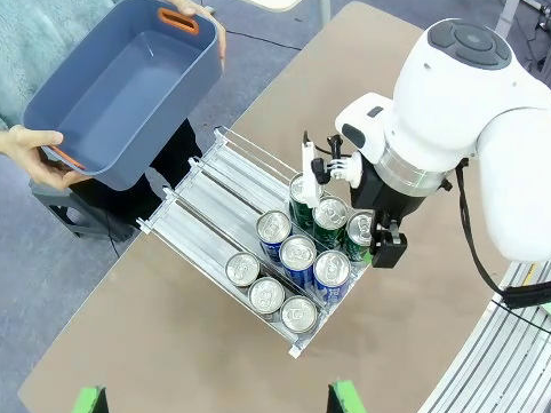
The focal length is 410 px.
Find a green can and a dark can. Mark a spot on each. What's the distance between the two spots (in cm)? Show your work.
Green can: pixel (333, 212), depth ~ 56.5 cm
Dark can: pixel (333, 269), depth ~ 54.3 cm
Gap in the image plane ~ 8.1 cm
Depth gap = 56.5 - 54.3 = 2.2 cm
Straight-line distance = sqrt(gap in the image plane**2 + depth gap**2) = sqrt(8.1**2 + 2.2**2) = 8.4 cm
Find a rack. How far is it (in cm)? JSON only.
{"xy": [206, 220], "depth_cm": 75.9}
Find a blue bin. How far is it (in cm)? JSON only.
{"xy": [140, 72], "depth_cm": 64.2}
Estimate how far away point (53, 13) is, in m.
0.56
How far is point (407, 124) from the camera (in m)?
0.31
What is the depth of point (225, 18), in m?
2.04
